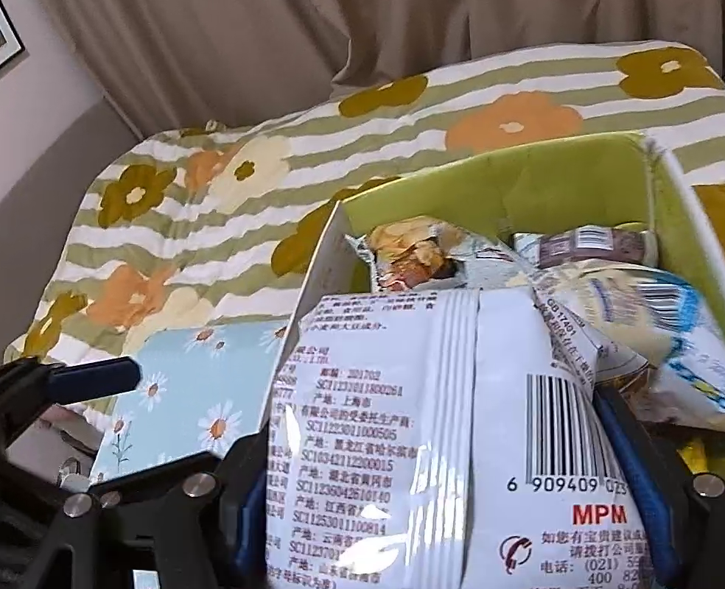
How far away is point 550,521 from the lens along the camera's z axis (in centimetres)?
6.6

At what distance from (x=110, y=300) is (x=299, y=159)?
21.59 inches

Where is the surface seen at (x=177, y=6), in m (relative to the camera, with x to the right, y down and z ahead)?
(-0.622, -0.868, 1.121)

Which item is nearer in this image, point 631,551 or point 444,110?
point 631,551

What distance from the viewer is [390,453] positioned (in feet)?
0.265

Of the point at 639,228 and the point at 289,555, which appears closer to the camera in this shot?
the point at 289,555

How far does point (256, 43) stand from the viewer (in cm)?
117.3

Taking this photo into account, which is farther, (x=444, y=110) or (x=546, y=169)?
(x=444, y=110)

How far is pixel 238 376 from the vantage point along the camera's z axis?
421 mm

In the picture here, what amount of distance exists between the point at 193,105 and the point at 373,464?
160.9cm

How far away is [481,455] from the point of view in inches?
3.01

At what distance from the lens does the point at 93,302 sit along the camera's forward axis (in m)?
0.930

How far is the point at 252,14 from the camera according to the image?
1.102 metres

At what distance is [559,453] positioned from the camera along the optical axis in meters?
0.074

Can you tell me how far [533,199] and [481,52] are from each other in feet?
3.270

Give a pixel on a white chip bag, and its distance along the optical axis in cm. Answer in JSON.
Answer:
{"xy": [449, 438], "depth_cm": 7.9}

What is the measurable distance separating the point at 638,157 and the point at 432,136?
0.655 meters

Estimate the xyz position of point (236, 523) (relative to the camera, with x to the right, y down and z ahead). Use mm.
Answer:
(-25, 42, 74)
